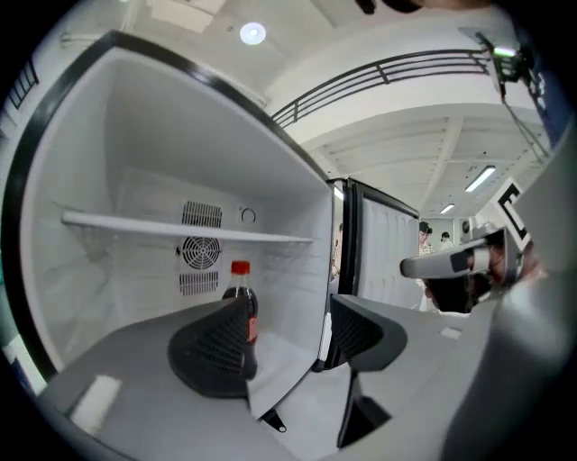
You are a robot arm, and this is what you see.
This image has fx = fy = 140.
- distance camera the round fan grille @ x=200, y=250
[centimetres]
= 25.1
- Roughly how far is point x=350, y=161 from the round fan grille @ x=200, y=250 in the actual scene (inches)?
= 111.7
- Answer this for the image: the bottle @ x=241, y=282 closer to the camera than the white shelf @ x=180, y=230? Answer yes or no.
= no
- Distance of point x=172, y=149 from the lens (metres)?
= 0.135
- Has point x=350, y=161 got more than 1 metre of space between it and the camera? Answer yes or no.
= yes
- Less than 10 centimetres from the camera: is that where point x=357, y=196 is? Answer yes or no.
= no
